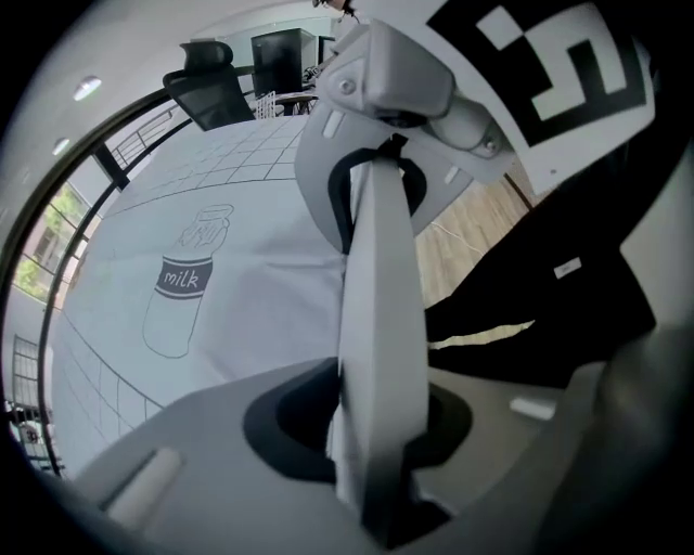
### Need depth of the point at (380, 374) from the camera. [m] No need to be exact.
Roughly 0.05 m.

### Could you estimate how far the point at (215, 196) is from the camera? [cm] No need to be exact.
Roughly 18 cm.

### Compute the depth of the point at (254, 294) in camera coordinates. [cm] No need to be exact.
Roughly 13 cm.

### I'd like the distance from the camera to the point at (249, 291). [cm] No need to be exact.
Roughly 13 cm.

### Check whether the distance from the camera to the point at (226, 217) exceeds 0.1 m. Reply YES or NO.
YES.

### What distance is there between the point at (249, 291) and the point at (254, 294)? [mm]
Roughly 6 mm.

